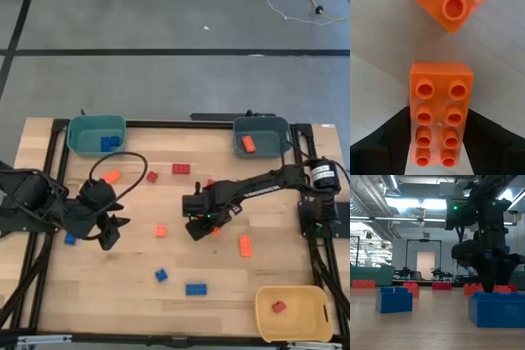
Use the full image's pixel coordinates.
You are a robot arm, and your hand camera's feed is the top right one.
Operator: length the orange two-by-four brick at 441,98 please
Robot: About 64 mm
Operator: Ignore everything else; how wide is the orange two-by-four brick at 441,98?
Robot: About 31 mm
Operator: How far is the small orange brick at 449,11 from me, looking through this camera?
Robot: About 66 mm
